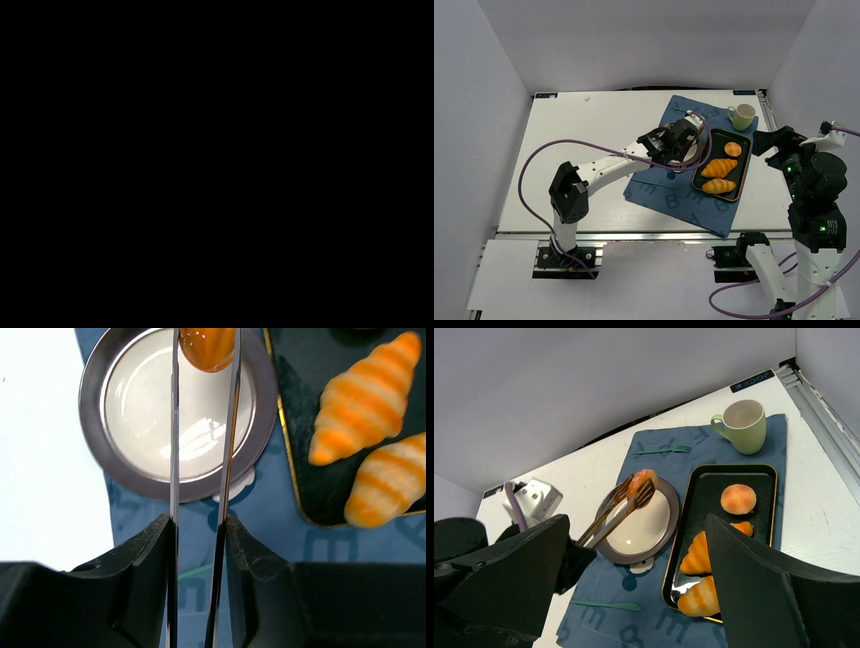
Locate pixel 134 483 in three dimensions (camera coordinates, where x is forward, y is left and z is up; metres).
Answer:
(0.299, 0.085, 0.008)

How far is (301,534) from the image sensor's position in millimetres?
298

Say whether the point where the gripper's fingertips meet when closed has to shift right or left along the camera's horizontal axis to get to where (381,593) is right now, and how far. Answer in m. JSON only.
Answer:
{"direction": "right", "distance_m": 0.026}

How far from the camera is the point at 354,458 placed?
28.7 centimetres

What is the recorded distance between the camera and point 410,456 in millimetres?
247

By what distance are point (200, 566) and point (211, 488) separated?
99 mm

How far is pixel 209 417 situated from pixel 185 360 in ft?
0.237

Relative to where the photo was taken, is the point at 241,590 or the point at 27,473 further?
the point at 27,473

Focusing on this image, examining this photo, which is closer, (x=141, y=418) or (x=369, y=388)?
(x=369, y=388)

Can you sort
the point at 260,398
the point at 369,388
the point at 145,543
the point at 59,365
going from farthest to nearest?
the point at 59,365 → the point at 260,398 → the point at 369,388 → the point at 145,543

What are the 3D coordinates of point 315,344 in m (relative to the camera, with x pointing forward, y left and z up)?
(0.290, -0.121, 0.164)

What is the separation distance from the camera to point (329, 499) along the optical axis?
29.2 cm

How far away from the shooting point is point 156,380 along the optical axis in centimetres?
30.6

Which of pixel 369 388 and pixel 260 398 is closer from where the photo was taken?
pixel 369 388

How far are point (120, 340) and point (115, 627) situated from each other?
1.044 ft

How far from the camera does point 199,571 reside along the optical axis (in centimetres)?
31.6

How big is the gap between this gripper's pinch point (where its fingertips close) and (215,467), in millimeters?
154

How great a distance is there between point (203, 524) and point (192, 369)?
0.594ft

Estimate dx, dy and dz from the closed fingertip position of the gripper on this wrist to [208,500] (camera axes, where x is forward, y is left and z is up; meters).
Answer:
(0.157, -0.006, 0.005)

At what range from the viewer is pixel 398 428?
249 mm

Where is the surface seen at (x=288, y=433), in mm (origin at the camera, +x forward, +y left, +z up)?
(282, -86, 61)

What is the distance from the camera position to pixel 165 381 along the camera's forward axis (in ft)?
1.001

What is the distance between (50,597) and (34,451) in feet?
1.219

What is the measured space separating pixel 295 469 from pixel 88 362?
0.263 metres

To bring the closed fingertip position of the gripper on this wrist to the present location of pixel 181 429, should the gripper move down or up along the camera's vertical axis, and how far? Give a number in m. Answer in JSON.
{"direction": "up", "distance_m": 0.088}

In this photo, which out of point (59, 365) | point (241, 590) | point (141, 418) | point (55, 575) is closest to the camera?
point (55, 575)

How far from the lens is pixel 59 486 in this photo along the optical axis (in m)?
0.342
